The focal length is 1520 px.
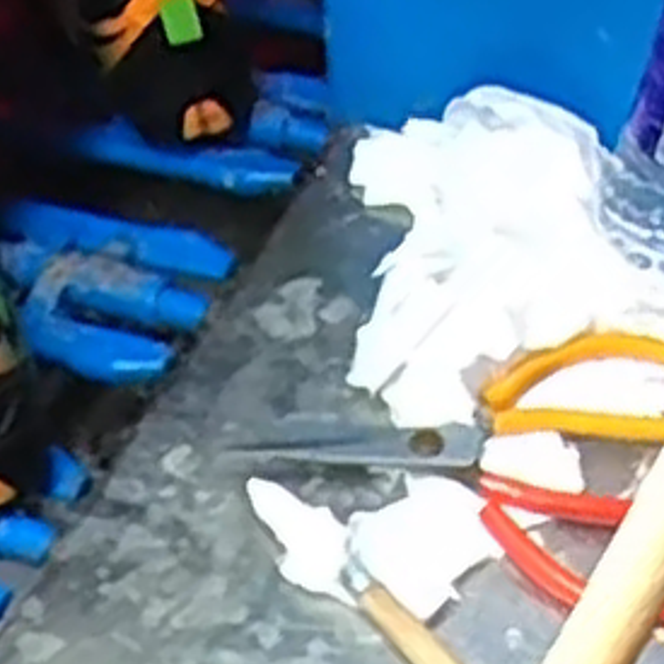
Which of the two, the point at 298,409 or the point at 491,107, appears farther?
the point at 491,107

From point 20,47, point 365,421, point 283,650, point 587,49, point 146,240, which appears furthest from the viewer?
point 20,47

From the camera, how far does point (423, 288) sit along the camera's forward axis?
62.4 centimetres

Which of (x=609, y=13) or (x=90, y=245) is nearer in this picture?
(x=609, y=13)

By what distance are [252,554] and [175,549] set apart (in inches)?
1.17

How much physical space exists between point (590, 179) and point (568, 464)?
0.533ft

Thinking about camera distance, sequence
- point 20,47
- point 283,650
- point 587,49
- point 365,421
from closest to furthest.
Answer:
point 283,650 → point 365,421 → point 587,49 → point 20,47

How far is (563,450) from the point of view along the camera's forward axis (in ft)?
1.920

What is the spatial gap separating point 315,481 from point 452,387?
2.58 inches

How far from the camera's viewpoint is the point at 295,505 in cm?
56.5

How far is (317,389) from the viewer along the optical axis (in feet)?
2.072

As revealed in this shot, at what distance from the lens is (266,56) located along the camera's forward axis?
3.204 feet

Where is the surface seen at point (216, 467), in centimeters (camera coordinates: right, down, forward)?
(-4.5, 5.3, 60.2)

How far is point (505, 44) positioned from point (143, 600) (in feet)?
0.996

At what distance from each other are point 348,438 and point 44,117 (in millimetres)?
391

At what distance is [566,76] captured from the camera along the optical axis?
692mm

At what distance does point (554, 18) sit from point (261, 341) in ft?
0.633

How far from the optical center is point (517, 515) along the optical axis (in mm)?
582

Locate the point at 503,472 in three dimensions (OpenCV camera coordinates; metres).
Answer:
(0.066, 0.054, 0.583)

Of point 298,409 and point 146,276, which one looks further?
point 146,276

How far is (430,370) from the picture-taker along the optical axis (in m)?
0.603

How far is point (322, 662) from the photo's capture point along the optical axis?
1.736 feet

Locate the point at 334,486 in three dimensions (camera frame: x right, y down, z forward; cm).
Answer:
(0.1, 6.0, 58.8)
